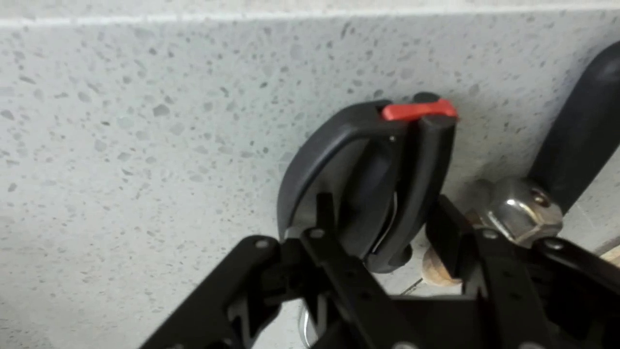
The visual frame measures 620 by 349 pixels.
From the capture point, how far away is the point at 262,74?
4.89 inches

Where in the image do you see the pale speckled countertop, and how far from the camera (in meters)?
[146, 160], 0.139 meters

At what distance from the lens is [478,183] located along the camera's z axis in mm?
185

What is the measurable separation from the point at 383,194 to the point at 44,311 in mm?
192

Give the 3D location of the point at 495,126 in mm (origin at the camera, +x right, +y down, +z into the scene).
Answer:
(83, -22, 161)

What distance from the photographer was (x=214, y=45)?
0.375 feet

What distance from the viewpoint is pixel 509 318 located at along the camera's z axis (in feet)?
0.252

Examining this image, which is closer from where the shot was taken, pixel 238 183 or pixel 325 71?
pixel 325 71

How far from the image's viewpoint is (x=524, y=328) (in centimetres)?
7.4

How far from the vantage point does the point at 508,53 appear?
0.136m

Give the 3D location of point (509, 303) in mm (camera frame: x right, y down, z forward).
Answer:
(46, 30, 83)

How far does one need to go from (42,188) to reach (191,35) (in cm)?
8.7

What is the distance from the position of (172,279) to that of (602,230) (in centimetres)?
28.6

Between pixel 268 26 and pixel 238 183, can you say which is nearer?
pixel 268 26

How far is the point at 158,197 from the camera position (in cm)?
15.3

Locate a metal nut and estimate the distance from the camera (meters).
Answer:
(520,209), 0.156 meters

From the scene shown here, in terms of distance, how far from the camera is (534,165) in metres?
0.176

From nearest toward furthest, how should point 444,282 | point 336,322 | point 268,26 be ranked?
1. point 336,322
2. point 268,26
3. point 444,282
